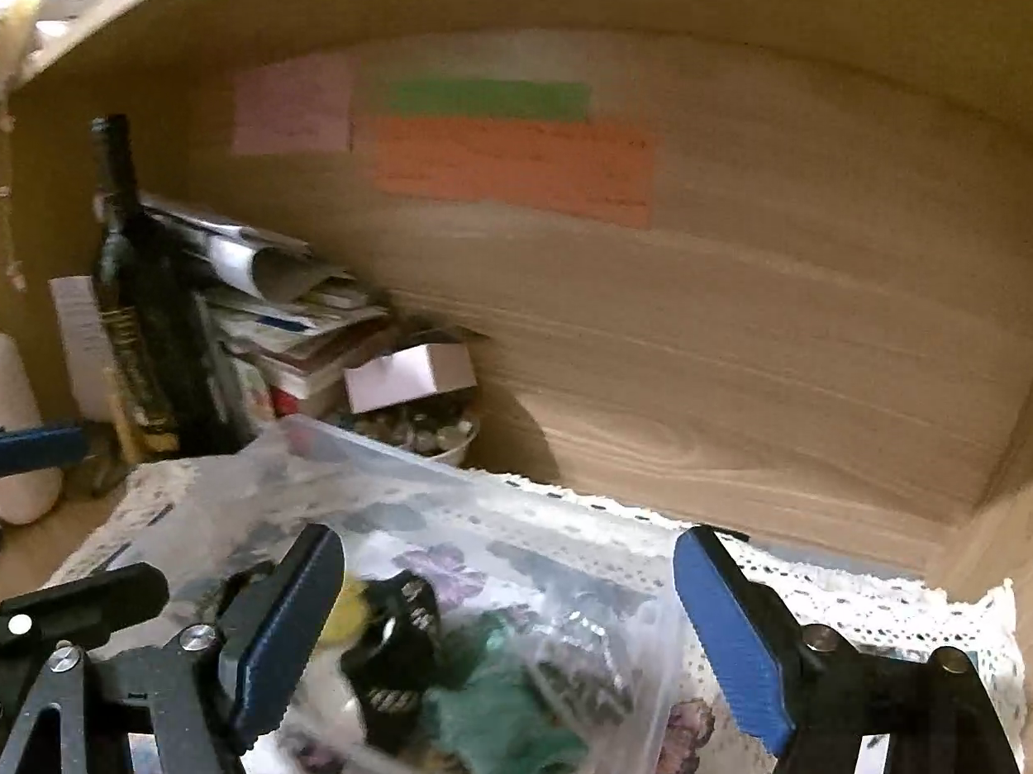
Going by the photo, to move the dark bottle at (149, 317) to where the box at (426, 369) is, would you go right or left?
Right
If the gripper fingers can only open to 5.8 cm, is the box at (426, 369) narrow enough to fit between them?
Yes
